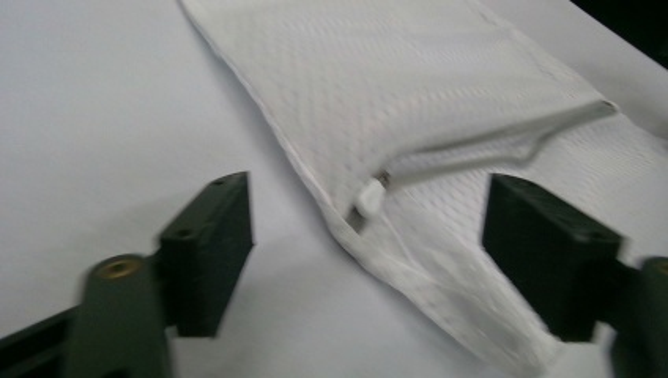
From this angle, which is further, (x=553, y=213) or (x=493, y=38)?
(x=493, y=38)

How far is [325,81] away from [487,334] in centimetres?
15.4

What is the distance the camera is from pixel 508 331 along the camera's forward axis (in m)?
0.13

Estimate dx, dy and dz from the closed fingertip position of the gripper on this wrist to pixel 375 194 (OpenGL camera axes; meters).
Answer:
(0.010, 0.005, -0.048)

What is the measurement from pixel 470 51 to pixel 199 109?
228mm

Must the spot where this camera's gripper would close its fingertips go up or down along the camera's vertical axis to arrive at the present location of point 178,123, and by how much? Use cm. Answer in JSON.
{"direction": "up", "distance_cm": 3.8}

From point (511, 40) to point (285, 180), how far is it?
0.29m

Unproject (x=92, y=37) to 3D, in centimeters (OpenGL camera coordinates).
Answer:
(-12.2, 7.7, -17.1)

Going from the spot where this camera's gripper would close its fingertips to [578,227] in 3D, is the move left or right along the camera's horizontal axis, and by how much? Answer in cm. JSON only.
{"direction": "right", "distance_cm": 4.1}

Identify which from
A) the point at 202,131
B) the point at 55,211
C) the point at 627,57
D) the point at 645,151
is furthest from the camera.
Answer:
the point at 627,57

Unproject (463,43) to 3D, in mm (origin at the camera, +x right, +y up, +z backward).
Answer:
(110, 124, -290)

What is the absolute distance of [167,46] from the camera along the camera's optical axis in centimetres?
18.5

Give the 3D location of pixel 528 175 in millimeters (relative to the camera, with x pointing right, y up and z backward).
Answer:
(122, 9, -214)

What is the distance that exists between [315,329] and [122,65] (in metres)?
0.16

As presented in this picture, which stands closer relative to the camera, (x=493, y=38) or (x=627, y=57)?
(x=493, y=38)

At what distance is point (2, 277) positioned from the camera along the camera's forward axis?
0.346 feet

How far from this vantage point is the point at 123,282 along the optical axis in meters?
0.06

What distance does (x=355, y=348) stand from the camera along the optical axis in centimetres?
12.7

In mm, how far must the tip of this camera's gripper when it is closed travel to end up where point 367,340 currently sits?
53

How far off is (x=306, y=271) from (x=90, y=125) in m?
0.11

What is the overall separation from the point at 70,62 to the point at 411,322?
7.64 inches

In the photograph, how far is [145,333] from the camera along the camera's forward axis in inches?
2.00

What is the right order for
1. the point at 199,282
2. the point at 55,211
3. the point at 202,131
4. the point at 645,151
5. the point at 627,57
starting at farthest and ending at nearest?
the point at 627,57 > the point at 645,151 > the point at 202,131 > the point at 55,211 > the point at 199,282

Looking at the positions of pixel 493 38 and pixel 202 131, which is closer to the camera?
pixel 202 131

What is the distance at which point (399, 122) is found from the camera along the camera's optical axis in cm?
19.5

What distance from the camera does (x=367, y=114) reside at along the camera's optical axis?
19.3 centimetres

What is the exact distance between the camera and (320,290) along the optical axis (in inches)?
5.33
